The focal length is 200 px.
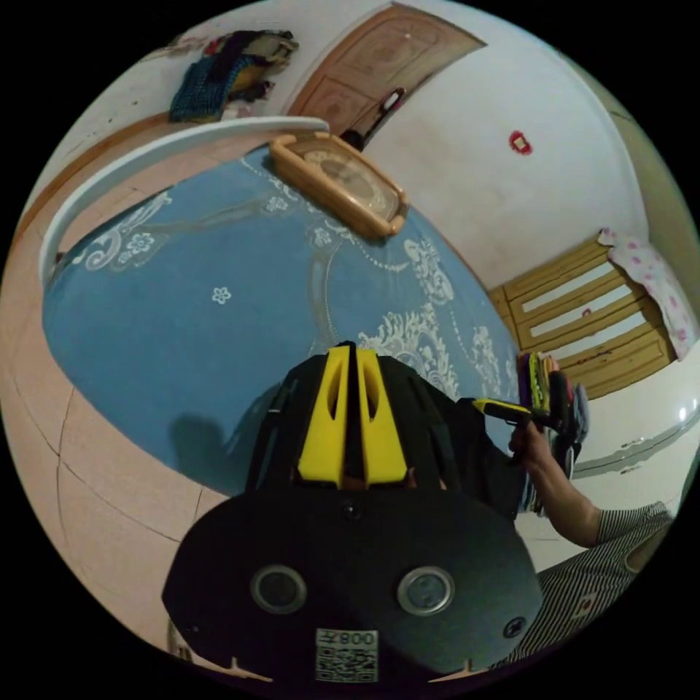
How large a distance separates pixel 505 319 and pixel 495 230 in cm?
133.7

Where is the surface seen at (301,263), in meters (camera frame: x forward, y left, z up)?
(0.385, 0.106, 0.191)

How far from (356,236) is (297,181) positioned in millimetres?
232

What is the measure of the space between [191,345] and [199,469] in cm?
16.9

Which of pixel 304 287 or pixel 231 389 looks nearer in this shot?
pixel 231 389

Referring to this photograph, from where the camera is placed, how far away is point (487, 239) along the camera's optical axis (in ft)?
7.556

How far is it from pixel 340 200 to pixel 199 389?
52.4 cm

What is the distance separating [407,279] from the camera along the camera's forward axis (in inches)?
23.96

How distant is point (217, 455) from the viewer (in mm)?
218

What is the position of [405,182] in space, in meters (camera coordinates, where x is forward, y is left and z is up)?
(1.984, -0.665, 2.218)

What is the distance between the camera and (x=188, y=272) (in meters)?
0.247

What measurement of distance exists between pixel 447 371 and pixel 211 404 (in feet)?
1.997

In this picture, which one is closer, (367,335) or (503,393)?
(367,335)

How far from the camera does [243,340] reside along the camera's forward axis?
0.924 feet

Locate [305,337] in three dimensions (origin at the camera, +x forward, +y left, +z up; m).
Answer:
(0.347, 0.082, 0.035)

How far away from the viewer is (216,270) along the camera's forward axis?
10.93 inches

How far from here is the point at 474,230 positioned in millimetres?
2272

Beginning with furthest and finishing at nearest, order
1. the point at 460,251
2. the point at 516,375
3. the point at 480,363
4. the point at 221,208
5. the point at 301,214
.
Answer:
1. the point at 460,251
2. the point at 516,375
3. the point at 480,363
4. the point at 301,214
5. the point at 221,208

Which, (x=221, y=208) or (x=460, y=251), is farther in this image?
(x=460, y=251)

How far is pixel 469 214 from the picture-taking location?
2.077 m

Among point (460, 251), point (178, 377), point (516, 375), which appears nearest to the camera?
point (178, 377)

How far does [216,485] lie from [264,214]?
51.0 centimetres

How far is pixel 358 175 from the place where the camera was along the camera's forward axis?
588 mm
